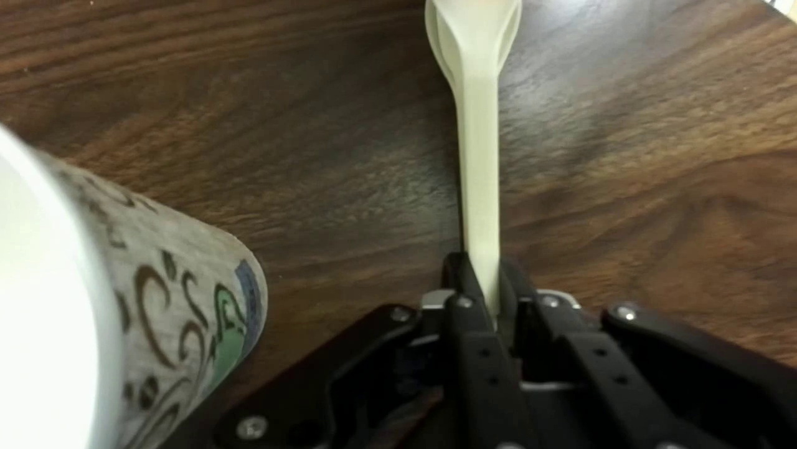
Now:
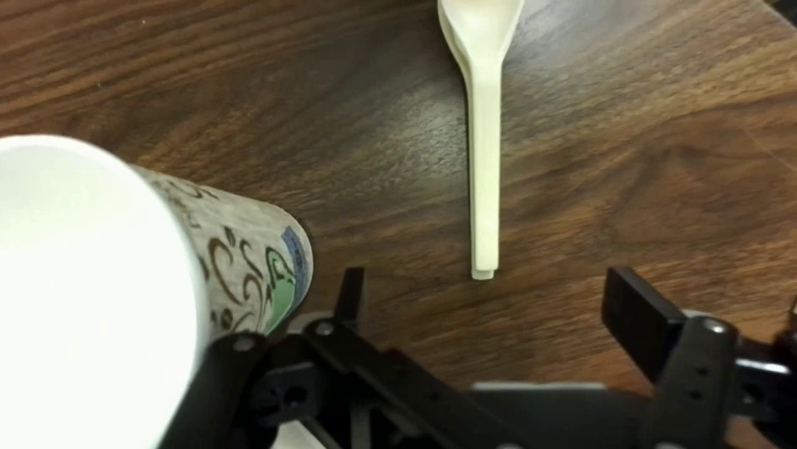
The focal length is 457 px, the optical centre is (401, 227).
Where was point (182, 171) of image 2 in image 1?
[112, 178]
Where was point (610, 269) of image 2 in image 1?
moved
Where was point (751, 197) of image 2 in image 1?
out of view
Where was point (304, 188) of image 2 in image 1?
[261, 212]
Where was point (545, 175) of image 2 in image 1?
[560, 219]
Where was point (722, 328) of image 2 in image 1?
on the gripper
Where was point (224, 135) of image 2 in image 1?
[170, 140]
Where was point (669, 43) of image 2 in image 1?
[710, 75]
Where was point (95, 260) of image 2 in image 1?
out of view
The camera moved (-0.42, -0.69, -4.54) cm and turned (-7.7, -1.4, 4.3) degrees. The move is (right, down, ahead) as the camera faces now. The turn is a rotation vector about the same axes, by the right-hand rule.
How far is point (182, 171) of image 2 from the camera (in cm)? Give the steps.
Match in image 1: (112, 178)
Lens distortion: small
Without the rotation = (112, 178) rotated by (7.7, 1.4, -4.3) degrees = (117, 138)
Parallax in x = 117 - 182 = -65 px
Pixels from centre = 117 - 401 = -284 px
Depth = (focal length * move right - pixels from centre * move ahead) / parallax = (457 * (-0.42) - (-284) * (-4.54)) / (-65) = (-191.94 - 1289.36) / (-65) = -1481.3 / (-65) = 22.8 cm
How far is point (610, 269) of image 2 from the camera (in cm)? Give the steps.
Match in image 1: it moved, so can't triangulate
Depth ≈ 15.7 cm
